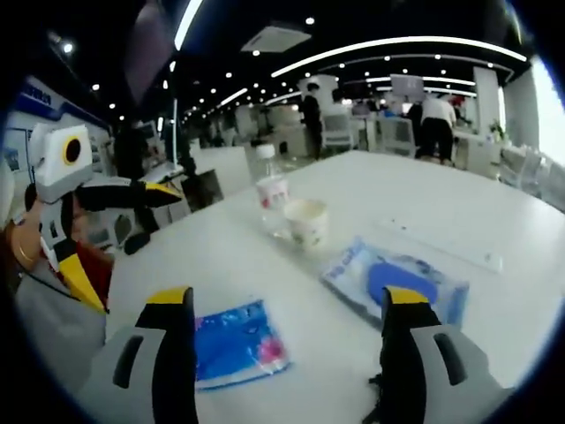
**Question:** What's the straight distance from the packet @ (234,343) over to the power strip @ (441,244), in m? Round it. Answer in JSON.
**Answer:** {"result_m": 0.36}

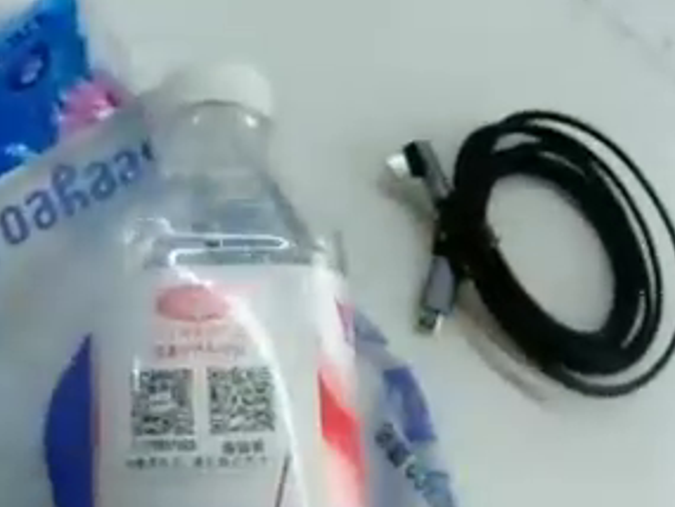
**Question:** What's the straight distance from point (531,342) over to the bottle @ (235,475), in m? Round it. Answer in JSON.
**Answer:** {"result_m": 0.11}

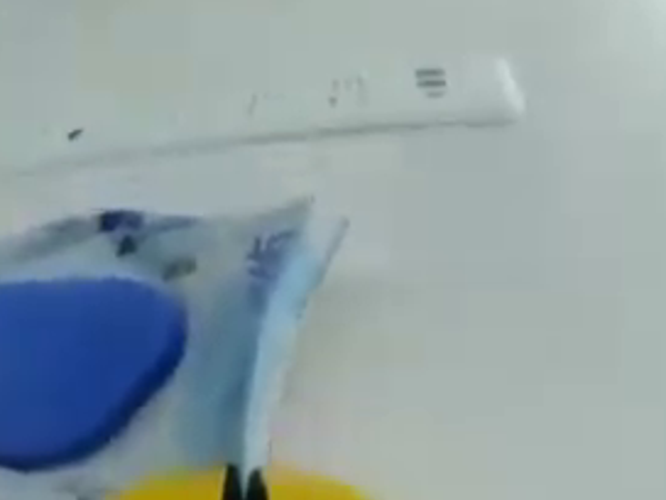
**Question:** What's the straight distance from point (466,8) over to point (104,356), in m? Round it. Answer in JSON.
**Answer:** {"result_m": 0.28}

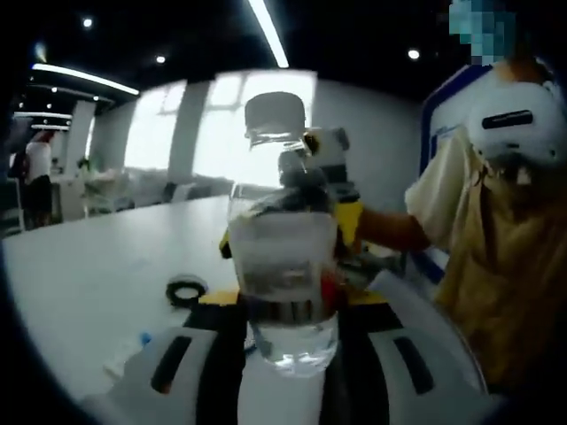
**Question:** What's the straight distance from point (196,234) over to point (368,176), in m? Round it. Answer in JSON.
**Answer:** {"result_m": 2.14}

